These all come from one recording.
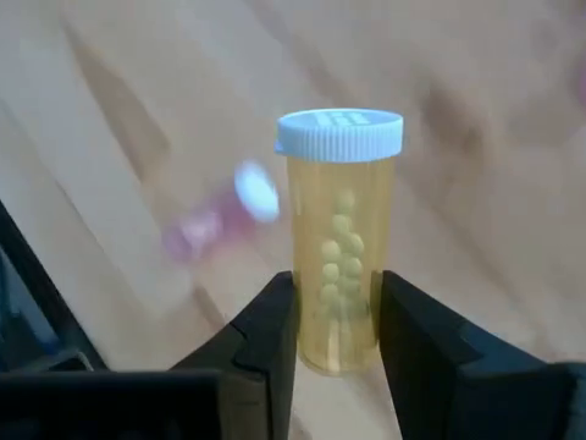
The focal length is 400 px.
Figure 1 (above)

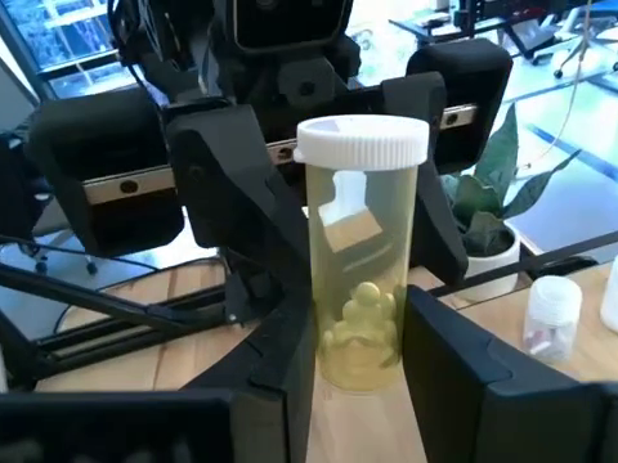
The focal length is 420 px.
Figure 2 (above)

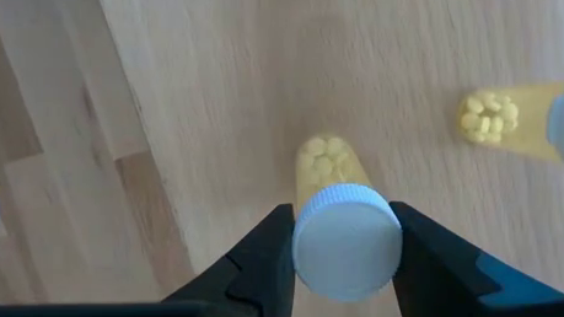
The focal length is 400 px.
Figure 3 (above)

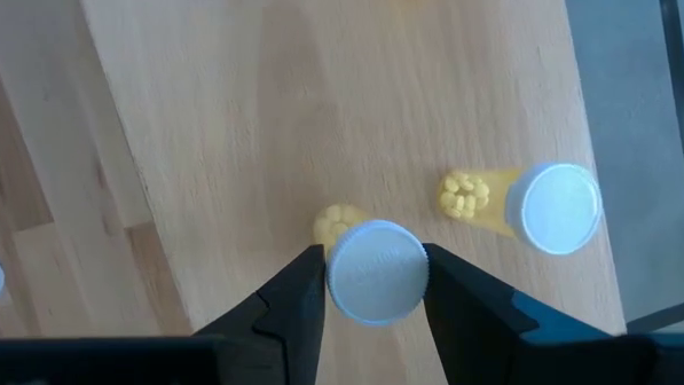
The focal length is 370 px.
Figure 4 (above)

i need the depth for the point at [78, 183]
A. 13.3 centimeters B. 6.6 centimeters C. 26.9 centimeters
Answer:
C
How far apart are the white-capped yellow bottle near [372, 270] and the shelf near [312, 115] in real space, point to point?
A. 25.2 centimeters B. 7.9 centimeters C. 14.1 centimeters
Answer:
B
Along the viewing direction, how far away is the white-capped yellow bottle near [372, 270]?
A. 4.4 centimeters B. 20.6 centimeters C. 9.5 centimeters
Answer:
C
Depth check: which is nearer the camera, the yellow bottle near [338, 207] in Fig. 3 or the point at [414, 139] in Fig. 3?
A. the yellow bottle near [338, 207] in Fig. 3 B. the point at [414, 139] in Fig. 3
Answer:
A
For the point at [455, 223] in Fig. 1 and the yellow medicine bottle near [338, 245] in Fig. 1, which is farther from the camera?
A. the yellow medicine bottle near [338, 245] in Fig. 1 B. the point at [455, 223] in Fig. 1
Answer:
B
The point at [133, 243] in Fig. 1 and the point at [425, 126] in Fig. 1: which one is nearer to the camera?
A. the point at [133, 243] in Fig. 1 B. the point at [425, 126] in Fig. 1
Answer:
B
